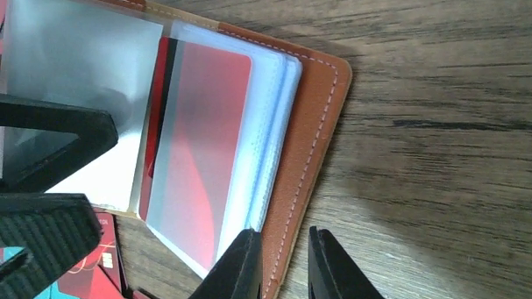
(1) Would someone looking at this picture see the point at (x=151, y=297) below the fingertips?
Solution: Yes.
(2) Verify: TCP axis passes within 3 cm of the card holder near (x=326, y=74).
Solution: No.
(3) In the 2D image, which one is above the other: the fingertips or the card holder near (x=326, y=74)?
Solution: The card holder near (x=326, y=74).
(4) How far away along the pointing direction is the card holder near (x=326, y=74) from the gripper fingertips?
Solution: Roughly 3 cm.
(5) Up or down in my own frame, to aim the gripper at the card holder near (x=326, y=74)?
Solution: Up.
